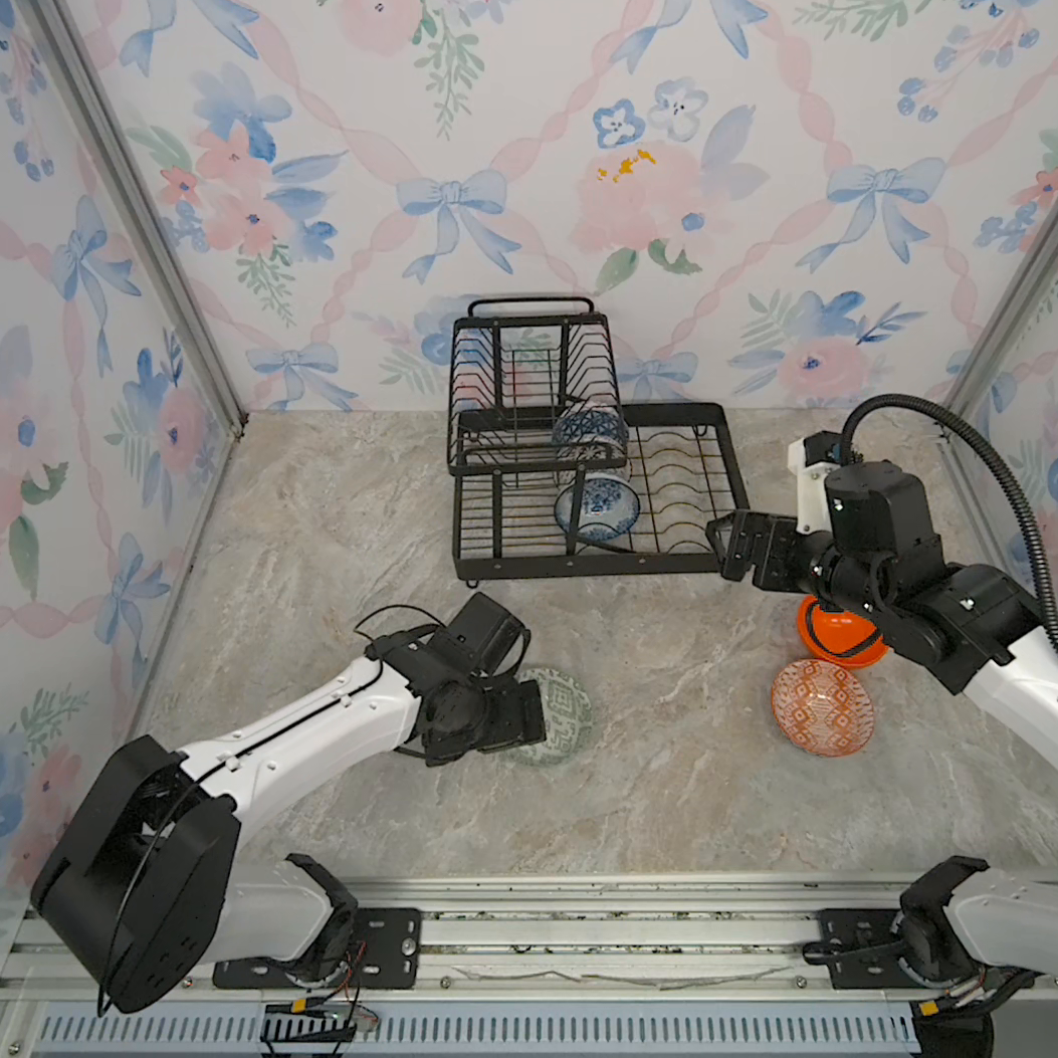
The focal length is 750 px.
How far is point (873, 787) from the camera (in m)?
0.859
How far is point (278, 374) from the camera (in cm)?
120.4
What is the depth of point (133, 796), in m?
0.435
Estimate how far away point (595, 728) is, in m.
0.901
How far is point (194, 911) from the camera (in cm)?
43.0
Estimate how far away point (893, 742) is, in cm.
89.3
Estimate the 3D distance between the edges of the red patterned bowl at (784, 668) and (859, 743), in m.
0.115
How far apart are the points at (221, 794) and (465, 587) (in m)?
0.583
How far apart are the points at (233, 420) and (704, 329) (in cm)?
77.3
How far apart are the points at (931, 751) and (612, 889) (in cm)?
40.7
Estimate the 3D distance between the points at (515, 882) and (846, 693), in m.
0.439
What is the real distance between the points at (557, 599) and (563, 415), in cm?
27.3
